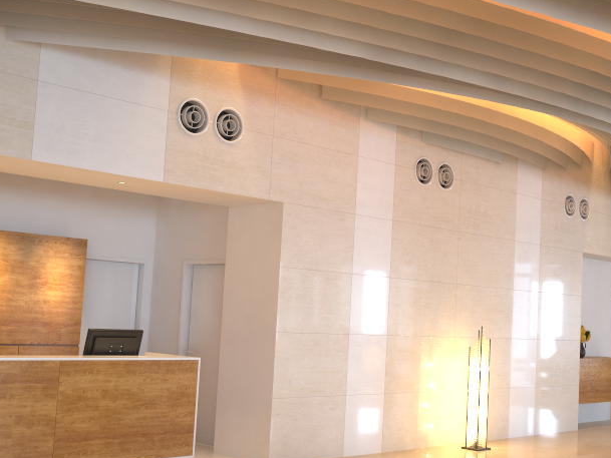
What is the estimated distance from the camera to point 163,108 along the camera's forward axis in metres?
8.11

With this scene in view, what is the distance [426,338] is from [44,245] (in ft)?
14.3

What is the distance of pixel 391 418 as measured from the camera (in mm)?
9946

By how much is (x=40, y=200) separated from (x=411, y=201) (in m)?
4.12

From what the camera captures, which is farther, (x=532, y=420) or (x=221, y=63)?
(x=532, y=420)

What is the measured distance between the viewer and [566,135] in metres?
11.3

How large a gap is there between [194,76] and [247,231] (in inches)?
71.4

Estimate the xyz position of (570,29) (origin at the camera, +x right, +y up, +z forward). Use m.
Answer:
(2.22, 1.68, 7.30)

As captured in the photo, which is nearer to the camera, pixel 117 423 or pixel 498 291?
pixel 117 423

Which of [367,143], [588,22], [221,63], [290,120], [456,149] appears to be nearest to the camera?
[588,22]

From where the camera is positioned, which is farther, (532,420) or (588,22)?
(532,420)

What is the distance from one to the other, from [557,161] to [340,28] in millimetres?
6250

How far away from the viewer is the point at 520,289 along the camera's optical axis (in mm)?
11703

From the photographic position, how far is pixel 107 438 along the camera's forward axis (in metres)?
7.64

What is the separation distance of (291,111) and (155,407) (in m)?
3.21

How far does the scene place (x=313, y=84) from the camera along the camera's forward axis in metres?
9.33

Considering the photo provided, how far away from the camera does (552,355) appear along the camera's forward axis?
1217 centimetres

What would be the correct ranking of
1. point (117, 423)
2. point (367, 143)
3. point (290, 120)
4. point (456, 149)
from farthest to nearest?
point (456, 149)
point (367, 143)
point (290, 120)
point (117, 423)

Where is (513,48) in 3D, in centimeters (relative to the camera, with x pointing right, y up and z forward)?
(173, 151, 733)

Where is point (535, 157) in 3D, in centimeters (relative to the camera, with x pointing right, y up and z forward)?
(311, 97, 1185)

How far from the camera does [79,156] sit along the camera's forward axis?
7566mm

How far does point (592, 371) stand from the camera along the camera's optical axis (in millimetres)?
12880

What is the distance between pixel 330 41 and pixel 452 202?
443cm
